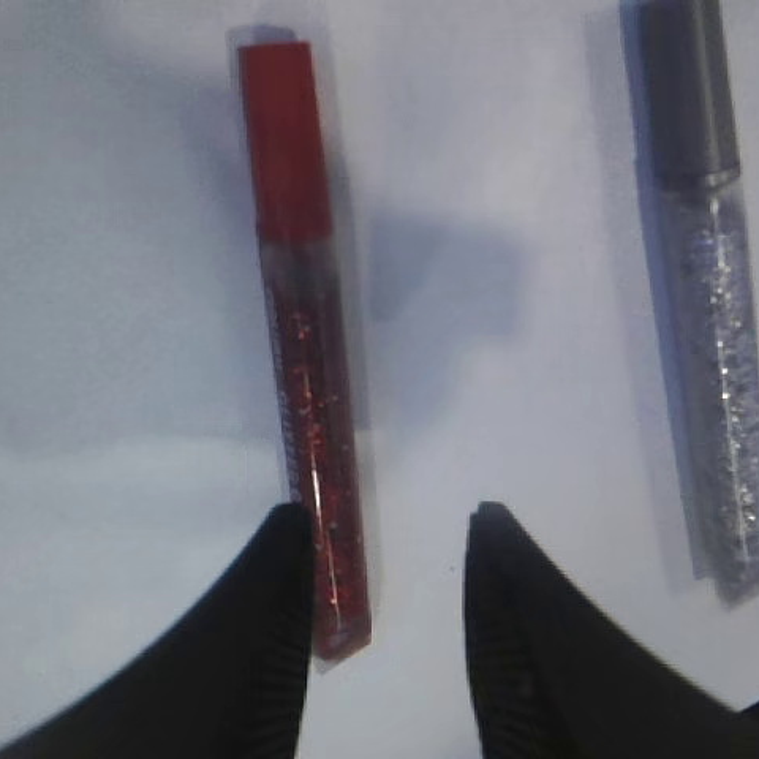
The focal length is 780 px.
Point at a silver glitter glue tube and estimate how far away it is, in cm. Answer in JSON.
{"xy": [694, 146], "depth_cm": 13.5}
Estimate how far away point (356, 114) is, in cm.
13.8
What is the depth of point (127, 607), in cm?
17.3
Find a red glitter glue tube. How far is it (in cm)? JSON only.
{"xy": [275, 71], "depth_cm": 12.7}
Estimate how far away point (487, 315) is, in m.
0.154
